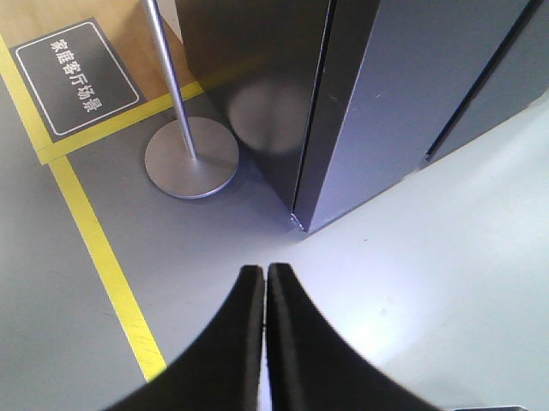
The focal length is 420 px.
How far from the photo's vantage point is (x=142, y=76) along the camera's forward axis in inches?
54.68

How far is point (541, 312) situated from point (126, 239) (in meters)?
1.060

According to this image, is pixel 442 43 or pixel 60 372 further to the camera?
pixel 60 372

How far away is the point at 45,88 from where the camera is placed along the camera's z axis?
1.367m

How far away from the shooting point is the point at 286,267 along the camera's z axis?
0.111m

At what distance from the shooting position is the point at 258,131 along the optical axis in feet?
3.435

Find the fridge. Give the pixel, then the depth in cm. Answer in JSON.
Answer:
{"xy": [257, 102], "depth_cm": 94.7}

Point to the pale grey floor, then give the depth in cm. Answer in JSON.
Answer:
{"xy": [428, 258], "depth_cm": 110.7}

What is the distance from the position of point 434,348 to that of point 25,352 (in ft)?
3.184

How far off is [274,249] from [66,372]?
56.9 centimetres

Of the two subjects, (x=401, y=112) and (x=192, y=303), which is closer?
(x=401, y=112)

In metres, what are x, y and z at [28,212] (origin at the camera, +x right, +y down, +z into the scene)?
(-0.642, 0.063, 1.179)

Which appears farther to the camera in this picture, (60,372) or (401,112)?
(60,372)

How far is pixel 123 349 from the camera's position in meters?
1.026

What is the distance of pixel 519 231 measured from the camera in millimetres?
1134

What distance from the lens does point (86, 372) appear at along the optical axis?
3.295 feet

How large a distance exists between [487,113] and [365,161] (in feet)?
1.515

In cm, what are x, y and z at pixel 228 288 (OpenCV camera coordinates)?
(-8.7, 25.0, 108.2)

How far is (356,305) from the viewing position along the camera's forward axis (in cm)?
106.0
